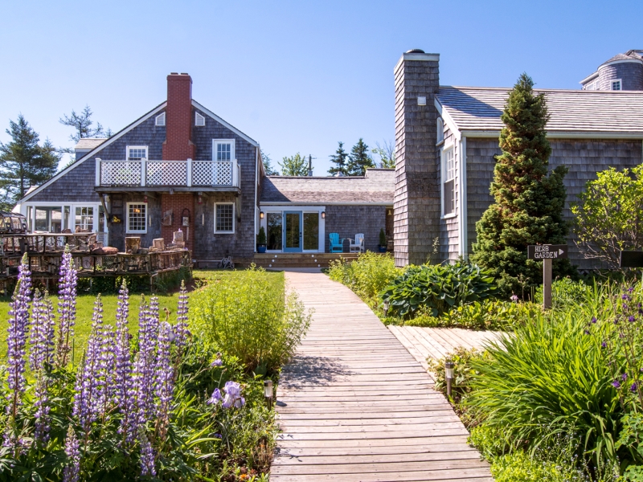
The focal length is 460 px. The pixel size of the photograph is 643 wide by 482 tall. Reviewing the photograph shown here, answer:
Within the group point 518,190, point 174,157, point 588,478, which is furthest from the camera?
point 174,157

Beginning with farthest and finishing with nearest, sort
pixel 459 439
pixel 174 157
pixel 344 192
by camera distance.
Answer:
1. pixel 344 192
2. pixel 174 157
3. pixel 459 439

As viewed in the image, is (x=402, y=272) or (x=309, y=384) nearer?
(x=309, y=384)

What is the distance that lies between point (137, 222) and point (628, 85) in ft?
79.3

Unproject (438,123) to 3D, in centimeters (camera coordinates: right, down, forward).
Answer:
(285, -287, 1117)

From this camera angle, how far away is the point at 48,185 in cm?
1912

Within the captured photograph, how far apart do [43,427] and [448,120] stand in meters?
9.85

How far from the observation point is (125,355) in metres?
2.16

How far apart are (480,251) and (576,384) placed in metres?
5.53

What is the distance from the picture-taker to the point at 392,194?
21.6 metres

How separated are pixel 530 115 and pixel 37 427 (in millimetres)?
8604

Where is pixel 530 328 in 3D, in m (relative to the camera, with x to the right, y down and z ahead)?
(1.77, 0.74, 3.89)

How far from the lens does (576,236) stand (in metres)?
9.66

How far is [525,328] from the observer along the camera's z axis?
4.09 metres

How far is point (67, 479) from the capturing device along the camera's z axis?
1963 millimetres

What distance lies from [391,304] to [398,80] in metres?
6.88

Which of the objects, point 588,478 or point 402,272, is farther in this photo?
point 402,272

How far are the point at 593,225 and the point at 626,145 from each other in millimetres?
2779

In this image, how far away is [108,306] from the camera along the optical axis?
27.0 ft

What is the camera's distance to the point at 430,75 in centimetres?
1134

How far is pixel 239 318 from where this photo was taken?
4602 millimetres

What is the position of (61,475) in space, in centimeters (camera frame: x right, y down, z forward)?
(-127, 115, 224)

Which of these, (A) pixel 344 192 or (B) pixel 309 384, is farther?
(A) pixel 344 192
